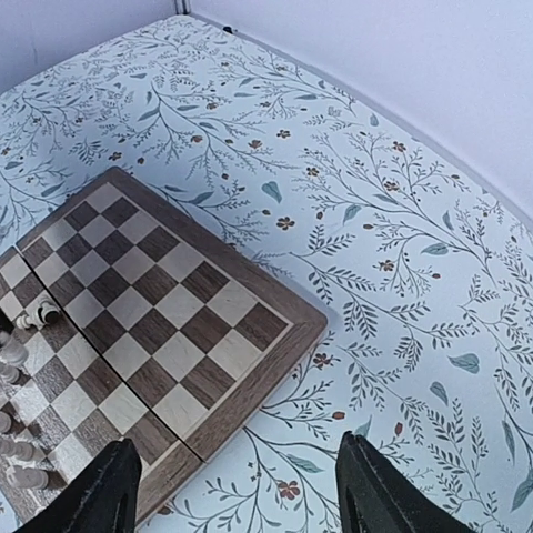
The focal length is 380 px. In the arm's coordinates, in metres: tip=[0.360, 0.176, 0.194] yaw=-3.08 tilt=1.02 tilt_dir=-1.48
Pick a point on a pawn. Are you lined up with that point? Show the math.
Pawn: at (10, 374)
Where the gripper would land if it went straight down: (250, 473)
Offset right in the picture ≈ -0.196 m
Offset up in the picture ≈ 0.068 m
Picture right, in the arm's axes = (cos(yaw), sin(yaw)) = (cos(-3.08), sin(-3.08)) = (-0.998, -0.062)
Picture up, in the arm's axes = (-sin(yaw), cos(yaw)) = (0.062, -0.998)
Move = offset right × picture right + offset up × picture up = -0.196 × (-0.998, -0.062) + 0.068 × (0.062, -0.998) = (0.200, -0.056) m
New position = tip + move = (0.360, 0.176) + (0.200, -0.056) = (0.560, 0.120) m
Distance to move = √(0.200² + (-0.056)²) = 0.208 m
Lined up (within 0.02 m)? 0.208 ≥ 0.02, so no
